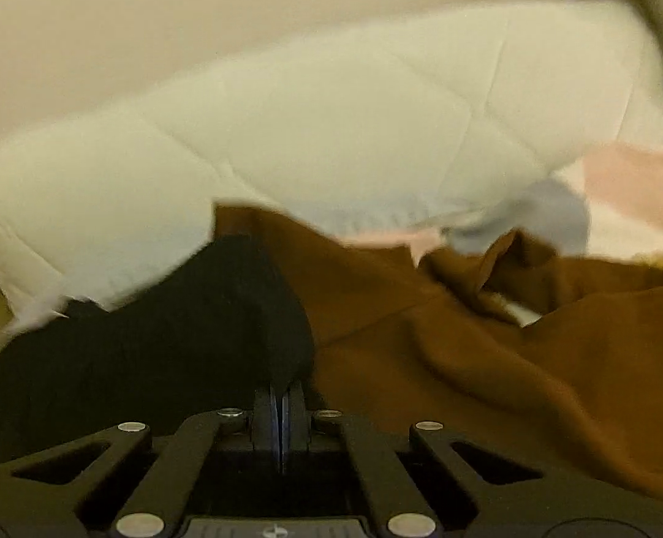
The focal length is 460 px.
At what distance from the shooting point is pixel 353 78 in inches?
14.83

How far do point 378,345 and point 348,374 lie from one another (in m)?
0.02

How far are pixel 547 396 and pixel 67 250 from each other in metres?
0.37

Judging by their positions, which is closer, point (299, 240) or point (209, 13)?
point (299, 240)

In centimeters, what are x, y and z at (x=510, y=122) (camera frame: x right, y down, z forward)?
(16.1, -13.1, 37.6)

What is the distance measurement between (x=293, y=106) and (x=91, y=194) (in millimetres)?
190

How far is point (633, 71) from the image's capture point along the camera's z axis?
1.270ft

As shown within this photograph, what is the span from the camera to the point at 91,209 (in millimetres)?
357

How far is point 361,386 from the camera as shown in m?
0.19

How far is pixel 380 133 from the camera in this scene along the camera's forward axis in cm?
37.2

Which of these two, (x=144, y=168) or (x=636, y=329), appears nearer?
(x=636, y=329)

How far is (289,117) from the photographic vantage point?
1.217ft

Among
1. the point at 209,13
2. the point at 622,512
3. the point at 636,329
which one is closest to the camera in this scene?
the point at 622,512

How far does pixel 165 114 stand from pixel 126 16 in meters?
0.19

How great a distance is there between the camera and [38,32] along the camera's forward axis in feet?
1.36

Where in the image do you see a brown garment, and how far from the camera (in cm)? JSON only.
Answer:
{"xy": [527, 363], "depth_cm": 18.6}

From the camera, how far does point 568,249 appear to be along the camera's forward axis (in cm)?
25.0

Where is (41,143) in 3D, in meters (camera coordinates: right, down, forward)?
(-0.272, -0.125, 0.367)
